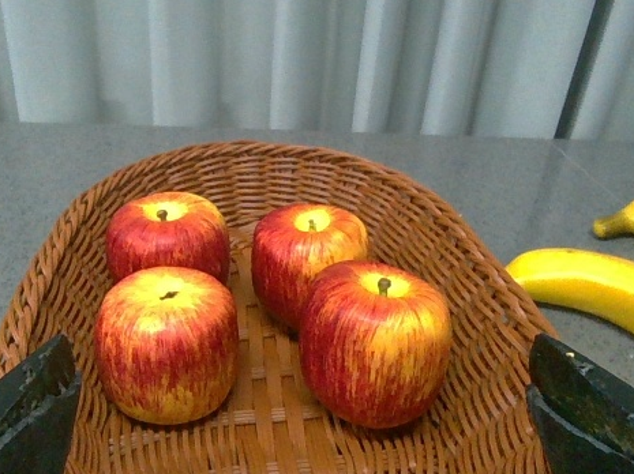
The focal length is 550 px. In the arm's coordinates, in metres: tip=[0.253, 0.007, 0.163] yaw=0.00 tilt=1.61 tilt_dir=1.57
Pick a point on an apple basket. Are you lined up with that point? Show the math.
Apple basket: pixel (269, 471)
Going straight down, the gripper lands: below the image
Error right in the image ≈ 0.006 m
Error up in the image ≈ 0.081 m
Image right, in the arm's axes = (cos(yaw), sin(yaw)) = (cos(0.00), sin(0.00)) = (1.000, 0.000)
Image up, in the arm's axes = (-sin(yaw), cos(yaw)) = (0.000, 1.000)
Move = error right · image right + error up · image up = 0.006 · (1.000, 0.000) + 0.081 · (0.000, 1.000) = (0.006, 0.081) m
Target = tip + move = (0.253, 0.007) + (0.006, 0.081) = (0.259, 0.088) m
Length of the move = √(0.006² + 0.081²) = 0.081 m
Lined up (within 0.02 m)? 0.081 ≥ 0.02, so no
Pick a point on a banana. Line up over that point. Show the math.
Banana: pixel (630, 294)
Going straight down, the gripper lands: below the image
Error right in the image ≈ 0.230 m
Error up in the image ≈ 0.193 m
Image right, in the arm's axes = (cos(yaw), sin(yaw)) = (cos(0.00), sin(0.00)) = (1.000, 0.000)
Image up, in the arm's axes = (-sin(yaw), cos(yaw)) = (0.000, 1.000)
Move = error right · image right + error up · image up = 0.230 · (1.000, 0.000) + 0.193 · (0.000, 1.000) = (0.230, 0.193) m
Target = tip + move = (0.253, 0.007) + (0.230, 0.193) = (0.483, 0.200) m
Length of the move = √(0.230² + 0.193²) = 0.300 m
Lined up before moving (within 0.02 m)? 0.300 ≥ 0.02, so no
